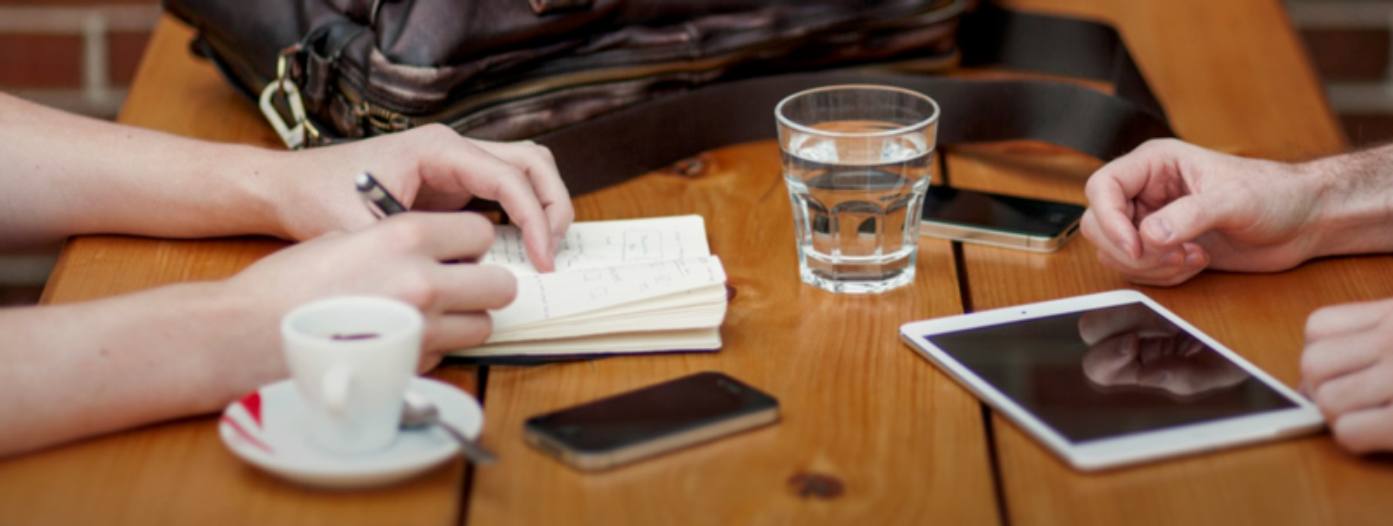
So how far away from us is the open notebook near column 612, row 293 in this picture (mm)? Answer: 1032 mm
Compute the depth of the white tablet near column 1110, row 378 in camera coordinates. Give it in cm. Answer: 99.0 cm
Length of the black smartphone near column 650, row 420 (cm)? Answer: 11.6 cm
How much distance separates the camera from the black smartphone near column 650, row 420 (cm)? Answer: 95.1 cm
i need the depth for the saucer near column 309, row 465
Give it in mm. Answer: 888 mm
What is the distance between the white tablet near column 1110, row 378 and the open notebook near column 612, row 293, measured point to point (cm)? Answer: 25.0 cm
